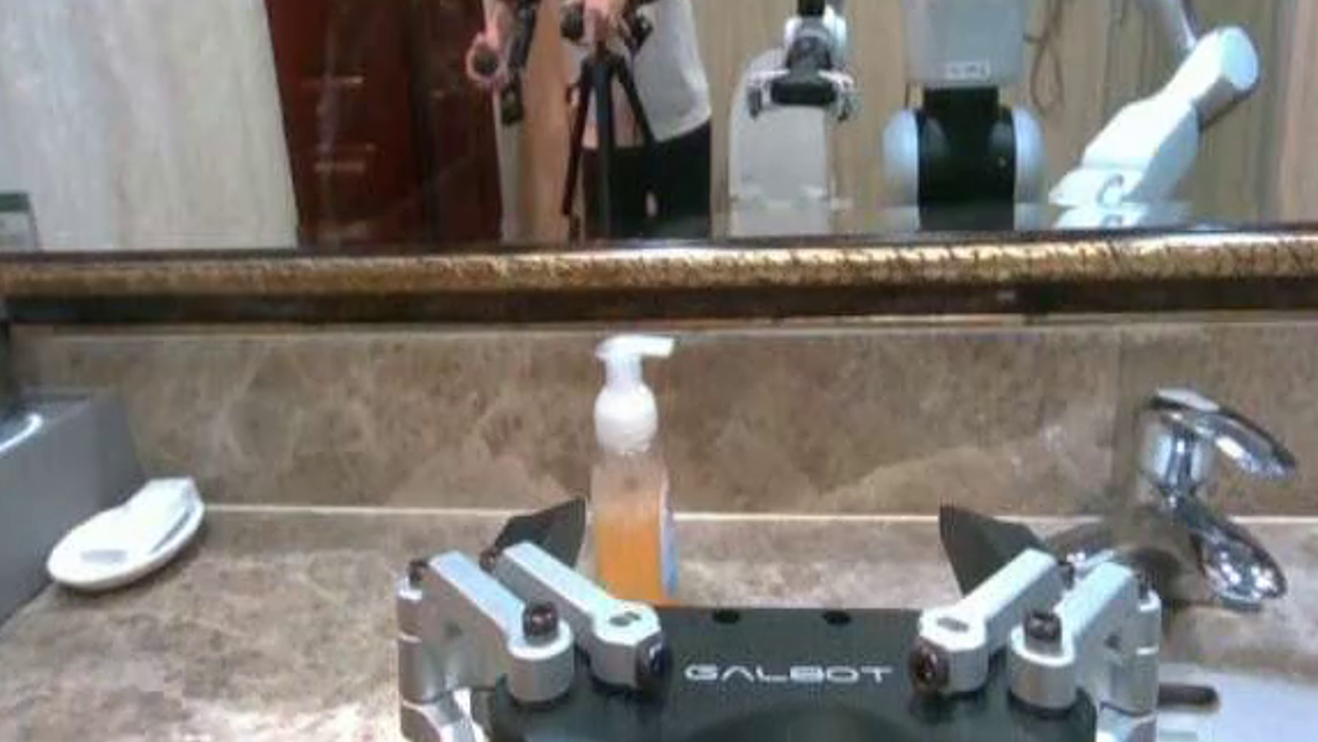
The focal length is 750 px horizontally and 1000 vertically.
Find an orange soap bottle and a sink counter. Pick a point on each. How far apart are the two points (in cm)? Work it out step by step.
Orange soap bottle: at (630, 487), depth ~ 50.3 cm
Sink counter: at (213, 660), depth ~ 51.0 cm
Gap in the image plane ~ 30.1 cm
Depth gap = 51.0 - 50.3 = 0.7 cm
Distance = sqrt(gap in the image plane**2 + depth gap**2) = sqrt(30.1**2 + 0.7**2) = 30.1 cm
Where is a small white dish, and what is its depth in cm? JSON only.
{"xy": [123, 535], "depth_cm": 58.5}
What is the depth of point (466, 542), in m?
0.612
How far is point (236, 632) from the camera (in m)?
0.532
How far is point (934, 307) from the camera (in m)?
0.573
